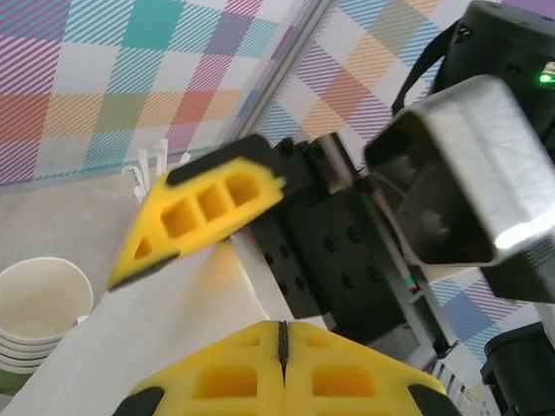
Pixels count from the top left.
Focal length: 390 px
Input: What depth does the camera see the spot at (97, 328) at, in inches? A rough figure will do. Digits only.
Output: 7
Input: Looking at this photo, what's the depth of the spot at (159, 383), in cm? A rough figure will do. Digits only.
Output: 6
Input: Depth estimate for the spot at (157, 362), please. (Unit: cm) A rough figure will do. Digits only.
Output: 18
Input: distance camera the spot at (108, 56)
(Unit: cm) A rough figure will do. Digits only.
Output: 58
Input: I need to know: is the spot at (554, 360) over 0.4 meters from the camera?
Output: no
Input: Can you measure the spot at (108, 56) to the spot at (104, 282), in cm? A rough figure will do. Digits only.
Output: 34
